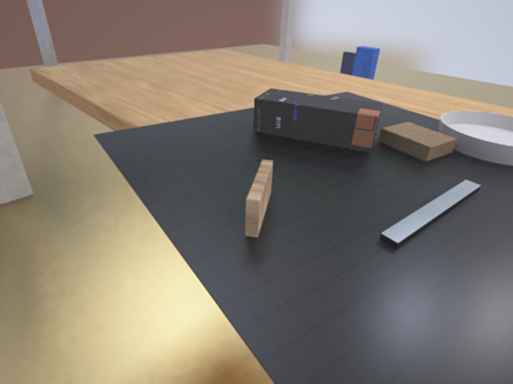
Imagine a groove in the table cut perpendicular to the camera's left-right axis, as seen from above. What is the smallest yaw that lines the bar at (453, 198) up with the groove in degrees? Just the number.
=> 50
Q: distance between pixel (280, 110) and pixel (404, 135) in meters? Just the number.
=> 0.145
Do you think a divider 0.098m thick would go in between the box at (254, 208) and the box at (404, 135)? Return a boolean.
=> true
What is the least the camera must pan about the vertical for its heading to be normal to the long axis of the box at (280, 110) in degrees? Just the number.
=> 22
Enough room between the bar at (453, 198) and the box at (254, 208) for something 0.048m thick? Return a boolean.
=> true
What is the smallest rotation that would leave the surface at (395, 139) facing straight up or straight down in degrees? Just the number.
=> 89
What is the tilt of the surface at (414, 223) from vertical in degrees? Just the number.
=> 90
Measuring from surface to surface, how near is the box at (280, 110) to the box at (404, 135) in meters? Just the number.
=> 0.004
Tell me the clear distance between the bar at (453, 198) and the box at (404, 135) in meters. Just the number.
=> 0.053
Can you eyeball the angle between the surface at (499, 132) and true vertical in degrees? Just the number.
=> 89
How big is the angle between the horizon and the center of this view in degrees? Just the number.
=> 31
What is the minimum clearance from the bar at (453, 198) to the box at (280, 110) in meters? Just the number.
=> 0.098
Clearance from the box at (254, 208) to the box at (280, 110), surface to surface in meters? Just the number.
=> 0.133
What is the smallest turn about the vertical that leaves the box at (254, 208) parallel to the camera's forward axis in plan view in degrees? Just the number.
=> 9
